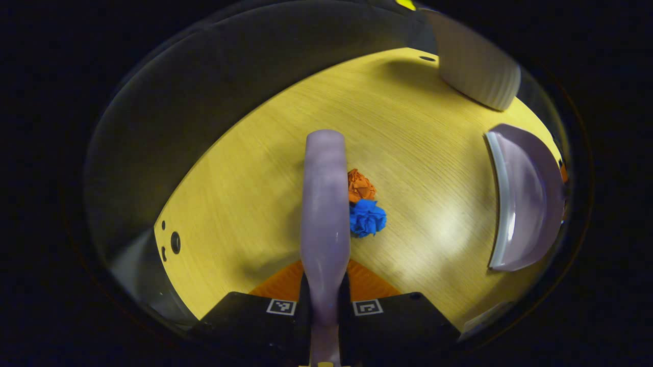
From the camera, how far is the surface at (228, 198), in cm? 20.3 cm
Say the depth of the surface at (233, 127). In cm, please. 26.8 cm
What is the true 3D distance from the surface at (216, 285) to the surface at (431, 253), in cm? 27.7 cm
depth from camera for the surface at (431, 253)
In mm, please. 124 mm
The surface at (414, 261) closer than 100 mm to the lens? No
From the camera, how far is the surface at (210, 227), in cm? 19.1 cm
